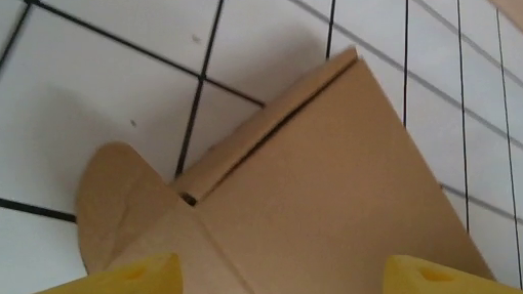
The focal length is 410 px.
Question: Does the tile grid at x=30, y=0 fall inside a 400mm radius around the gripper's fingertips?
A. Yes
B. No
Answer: A

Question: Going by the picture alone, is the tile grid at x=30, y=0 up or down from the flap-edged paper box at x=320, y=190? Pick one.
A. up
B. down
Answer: A

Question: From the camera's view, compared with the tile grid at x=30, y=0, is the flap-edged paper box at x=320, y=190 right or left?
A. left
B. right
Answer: B

